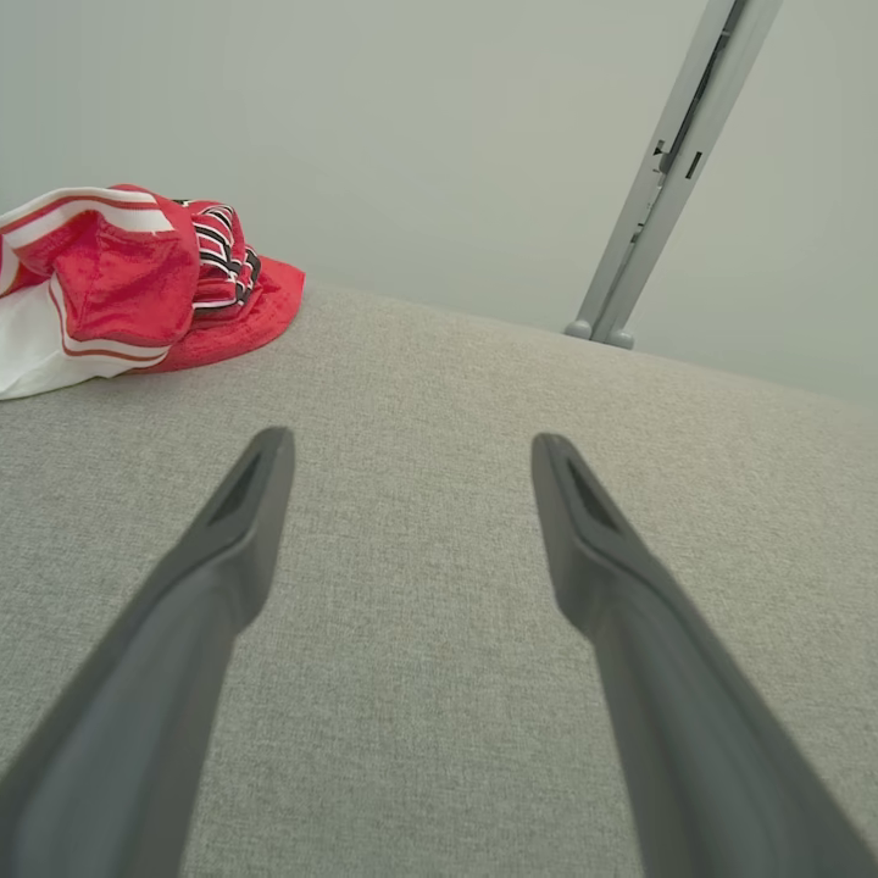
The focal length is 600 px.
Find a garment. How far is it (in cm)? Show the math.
Position in the image: (109, 284)
Edges: (68, 189), (100, 376)
Apparent span = √((100 − 68)² + (376 − 189)²) = 190 px
Real span ≈ 8.9 cm
Distance from the camera = focal length × real span ÷ apparent span = 600 × 8.9 ÷ 190 = 28.1 cm
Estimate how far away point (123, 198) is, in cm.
27.0
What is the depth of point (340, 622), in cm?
23.6
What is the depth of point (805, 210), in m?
0.80
